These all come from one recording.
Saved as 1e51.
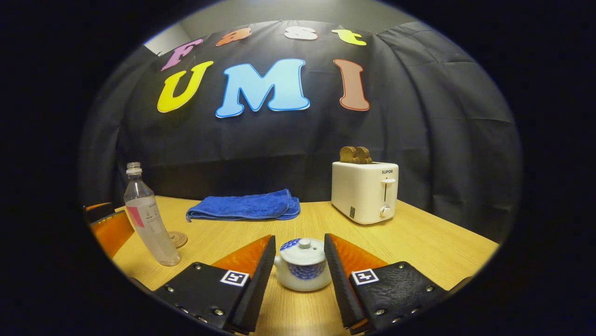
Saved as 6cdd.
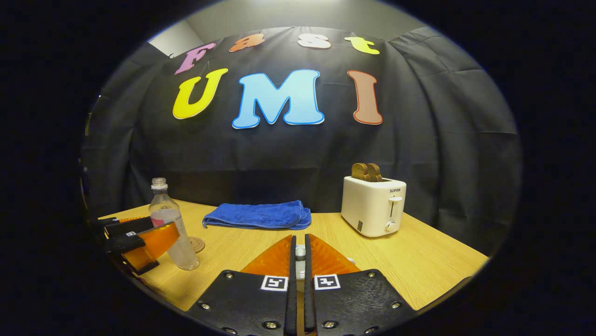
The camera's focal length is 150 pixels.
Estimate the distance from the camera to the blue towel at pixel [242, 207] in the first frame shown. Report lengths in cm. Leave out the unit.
40.6

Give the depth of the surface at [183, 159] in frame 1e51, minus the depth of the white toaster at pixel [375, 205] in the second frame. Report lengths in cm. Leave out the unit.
15.3

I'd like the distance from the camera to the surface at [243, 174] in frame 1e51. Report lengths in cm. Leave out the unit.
51.7

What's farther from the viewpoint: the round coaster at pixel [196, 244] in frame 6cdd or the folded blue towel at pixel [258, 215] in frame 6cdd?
folded blue towel

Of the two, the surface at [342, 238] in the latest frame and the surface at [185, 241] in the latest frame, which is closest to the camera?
surface at [185, 241] in the latest frame

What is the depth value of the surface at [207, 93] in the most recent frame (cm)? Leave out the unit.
48.1

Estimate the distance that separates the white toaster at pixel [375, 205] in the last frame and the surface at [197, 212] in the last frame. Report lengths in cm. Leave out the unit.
63.0

